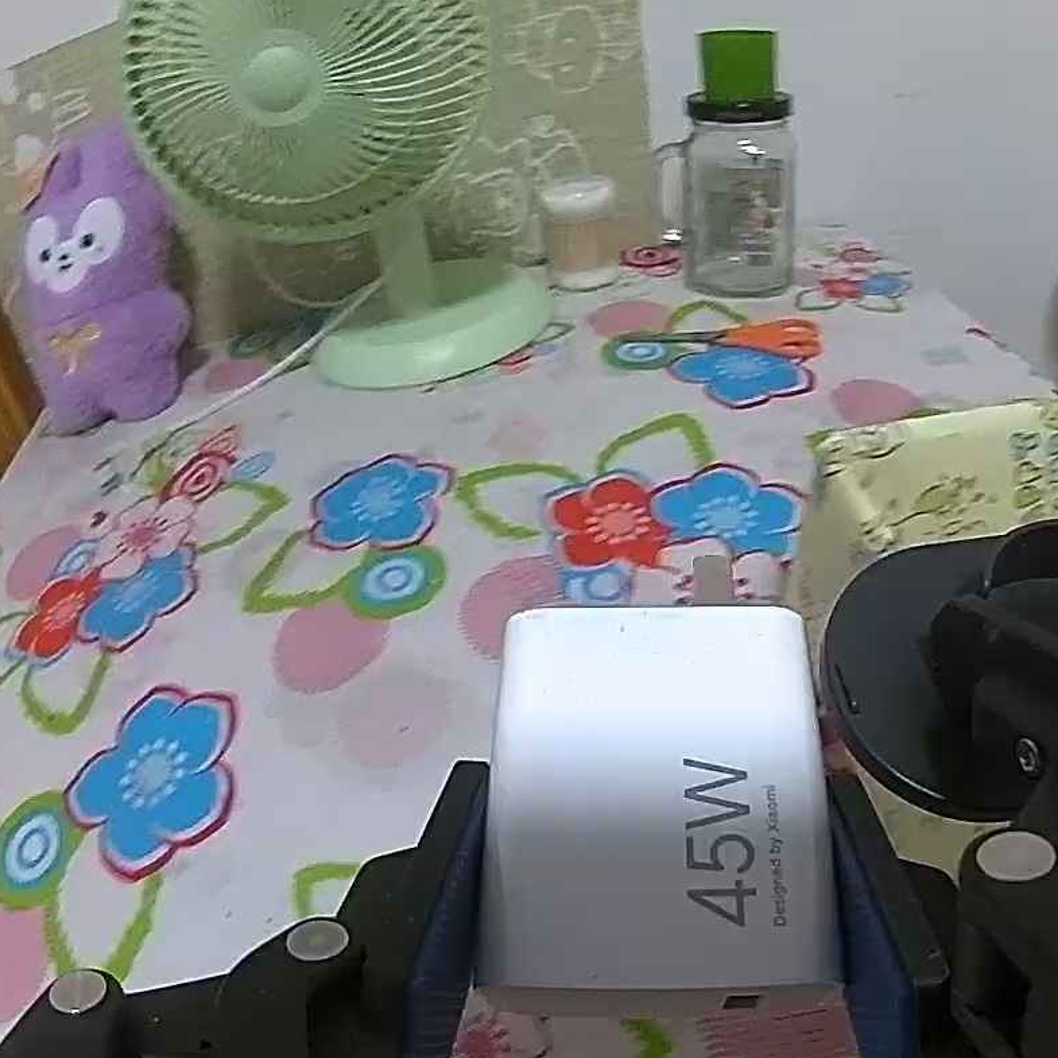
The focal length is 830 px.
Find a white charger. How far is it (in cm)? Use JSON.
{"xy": [658, 855], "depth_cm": 9.8}
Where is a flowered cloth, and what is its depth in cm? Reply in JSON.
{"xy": [202, 673], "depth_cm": 32.5}
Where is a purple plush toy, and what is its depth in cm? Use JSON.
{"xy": [104, 320], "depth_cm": 46.8}
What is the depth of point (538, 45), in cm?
53.4
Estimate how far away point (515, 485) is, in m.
0.408
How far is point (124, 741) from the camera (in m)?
0.297
